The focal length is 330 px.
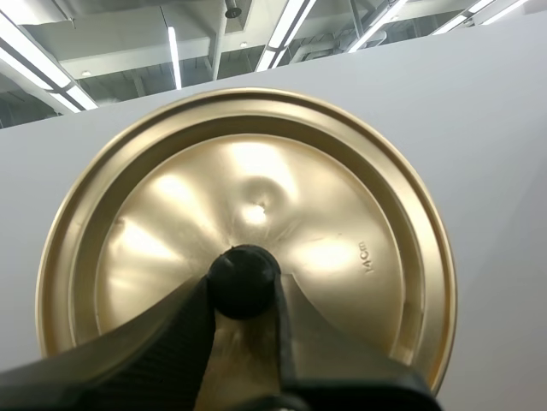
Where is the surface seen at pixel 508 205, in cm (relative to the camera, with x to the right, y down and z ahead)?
(35.2, 0.0, 50.7)

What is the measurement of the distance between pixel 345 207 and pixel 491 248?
45.7 centimetres

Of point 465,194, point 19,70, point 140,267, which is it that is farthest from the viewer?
point 19,70

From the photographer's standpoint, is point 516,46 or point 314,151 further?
point 516,46

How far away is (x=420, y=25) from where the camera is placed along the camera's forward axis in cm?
361.1

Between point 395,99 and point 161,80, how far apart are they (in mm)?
3223

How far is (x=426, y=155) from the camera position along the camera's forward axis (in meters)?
0.476

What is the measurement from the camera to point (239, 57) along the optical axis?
11.420 ft

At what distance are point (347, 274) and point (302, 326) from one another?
0.242 ft

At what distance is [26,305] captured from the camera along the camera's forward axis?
13.68 inches

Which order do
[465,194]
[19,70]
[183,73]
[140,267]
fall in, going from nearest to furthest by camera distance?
[140,267]
[465,194]
[19,70]
[183,73]

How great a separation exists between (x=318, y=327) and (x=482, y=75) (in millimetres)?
599

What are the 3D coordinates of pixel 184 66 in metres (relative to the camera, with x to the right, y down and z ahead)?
(-0.946, -1.371, 3.279)

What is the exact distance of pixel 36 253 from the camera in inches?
14.15

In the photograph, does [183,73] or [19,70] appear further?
[183,73]

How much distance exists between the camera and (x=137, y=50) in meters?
2.705

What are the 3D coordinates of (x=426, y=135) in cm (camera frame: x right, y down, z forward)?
(21.5, -10.1, 48.3)

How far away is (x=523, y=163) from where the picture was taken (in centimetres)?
51.4

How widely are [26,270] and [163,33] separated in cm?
271.0

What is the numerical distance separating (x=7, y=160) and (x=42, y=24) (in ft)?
7.344

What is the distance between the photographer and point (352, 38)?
3441mm

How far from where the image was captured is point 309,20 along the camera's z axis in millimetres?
3081

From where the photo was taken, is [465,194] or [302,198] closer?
[302,198]
